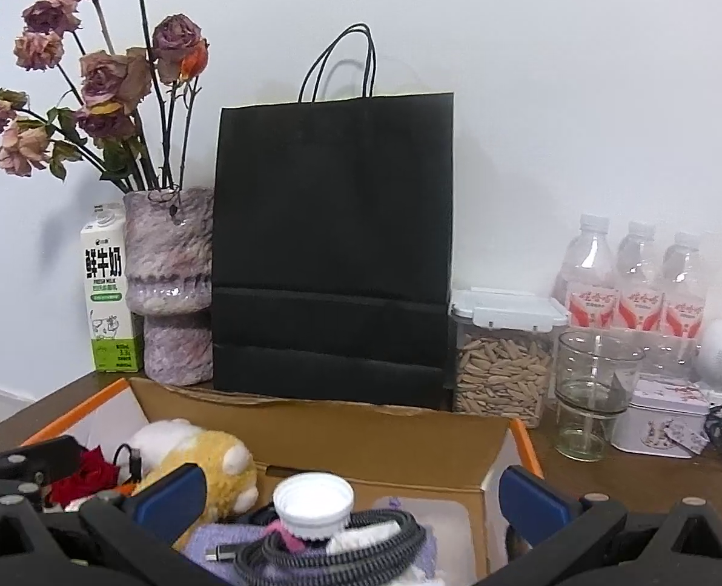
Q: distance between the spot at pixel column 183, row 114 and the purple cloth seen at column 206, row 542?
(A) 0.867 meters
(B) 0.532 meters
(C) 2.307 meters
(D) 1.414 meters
B
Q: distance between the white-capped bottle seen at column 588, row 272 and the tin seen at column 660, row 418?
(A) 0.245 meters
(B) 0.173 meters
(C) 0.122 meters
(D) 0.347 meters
B
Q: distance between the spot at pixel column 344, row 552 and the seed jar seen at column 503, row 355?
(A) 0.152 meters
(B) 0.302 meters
B
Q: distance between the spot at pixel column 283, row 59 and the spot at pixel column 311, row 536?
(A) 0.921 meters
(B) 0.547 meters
B
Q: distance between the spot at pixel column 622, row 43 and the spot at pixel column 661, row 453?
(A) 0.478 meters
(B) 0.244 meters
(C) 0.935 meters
A
